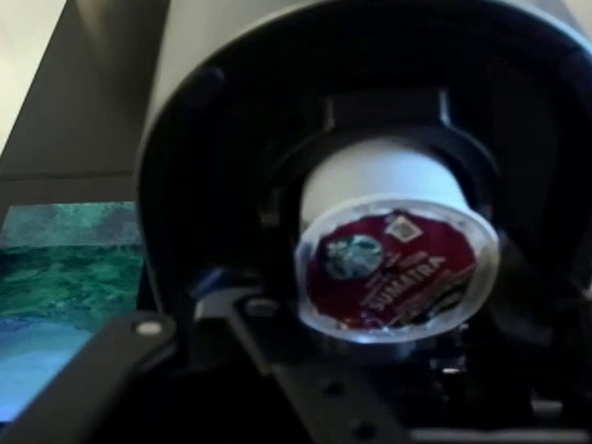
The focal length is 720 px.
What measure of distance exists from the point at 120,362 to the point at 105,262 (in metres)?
0.149

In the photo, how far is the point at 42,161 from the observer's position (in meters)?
0.287

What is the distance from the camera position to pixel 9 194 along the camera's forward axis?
0.274m

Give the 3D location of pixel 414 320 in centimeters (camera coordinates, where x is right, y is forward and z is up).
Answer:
(2.6, 16.1, -2.2)

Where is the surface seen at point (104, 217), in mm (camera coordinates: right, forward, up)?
(-71, 266, 2)

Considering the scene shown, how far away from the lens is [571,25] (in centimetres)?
14.9

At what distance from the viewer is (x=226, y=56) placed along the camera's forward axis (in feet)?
0.484

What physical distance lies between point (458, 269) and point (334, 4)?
2.35 inches

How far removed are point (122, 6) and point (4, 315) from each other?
8.29 inches

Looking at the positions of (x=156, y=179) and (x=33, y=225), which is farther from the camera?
(x=33, y=225)

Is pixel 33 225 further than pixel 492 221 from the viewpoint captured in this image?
Yes

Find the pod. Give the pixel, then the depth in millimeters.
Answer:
(390, 272), 152 millimeters

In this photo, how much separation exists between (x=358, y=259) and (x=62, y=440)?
75mm

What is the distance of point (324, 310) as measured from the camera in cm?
15.8

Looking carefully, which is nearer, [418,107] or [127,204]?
[418,107]

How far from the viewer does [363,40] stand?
14.8cm

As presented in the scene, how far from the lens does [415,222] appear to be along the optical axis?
144 millimetres

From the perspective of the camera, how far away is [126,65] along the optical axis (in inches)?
13.37
